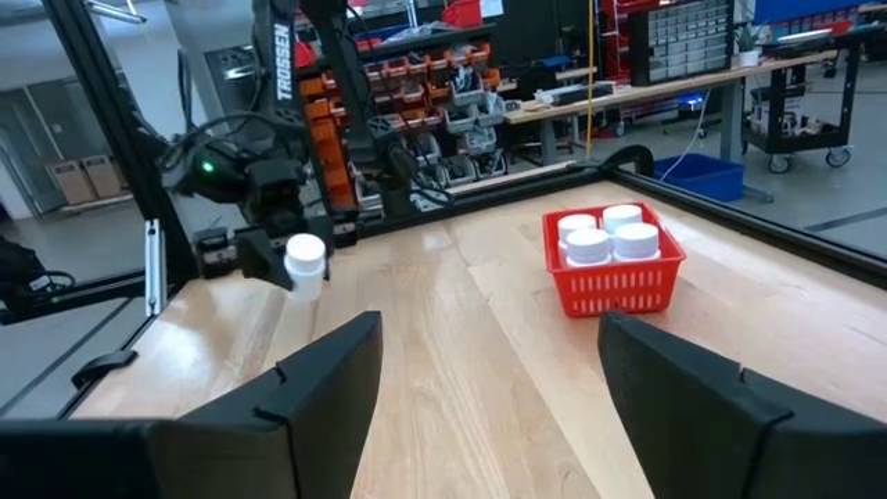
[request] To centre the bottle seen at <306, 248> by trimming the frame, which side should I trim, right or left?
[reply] right
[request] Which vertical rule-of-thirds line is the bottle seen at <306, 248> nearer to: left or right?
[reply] left
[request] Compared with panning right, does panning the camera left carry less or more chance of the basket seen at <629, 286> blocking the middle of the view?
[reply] less
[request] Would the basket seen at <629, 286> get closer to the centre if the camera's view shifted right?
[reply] yes
